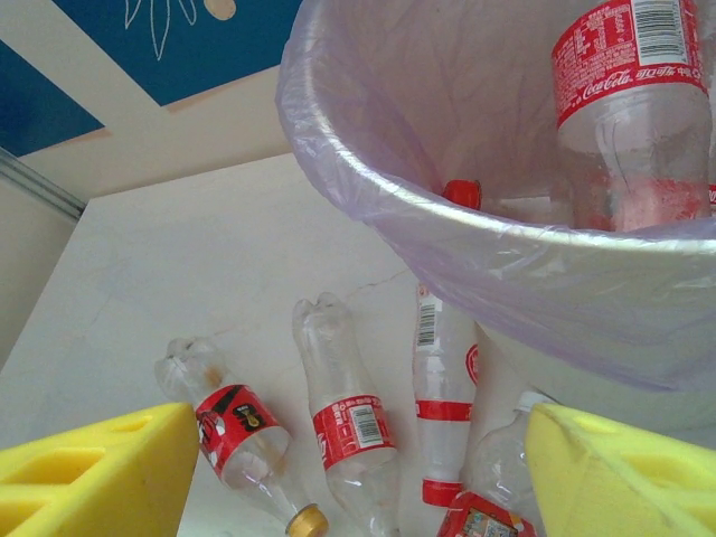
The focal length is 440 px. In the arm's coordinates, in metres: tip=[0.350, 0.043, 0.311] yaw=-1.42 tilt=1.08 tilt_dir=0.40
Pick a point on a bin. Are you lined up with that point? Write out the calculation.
Bin: at (406, 95)
Where the gripper would land if lowered vertically: (516, 503)
Offset right in the picture ≈ -0.004 m
Offset up in the picture ≈ 0.206 m
Picture right, in the arm's axes = (cos(yaw), sin(yaw)) = (cos(-1.42), sin(-1.42)) = (0.150, -0.989)
Picture up, in the arm's axes = (-sin(yaw), cos(yaw)) = (0.989, 0.150)
Move = offset right · picture right + offset up · picture up = -0.004 · (0.150, -0.989) + 0.206 · (0.989, 0.150) = (0.203, 0.035) m
New position = tip + move = (0.350, 0.043) + (0.203, 0.035) = (0.553, 0.078) m
Length of the move = √(0.203² + 0.035²) = 0.206 m
Lined up (within 0.02 m)? 0.206 ≥ 0.02, so no
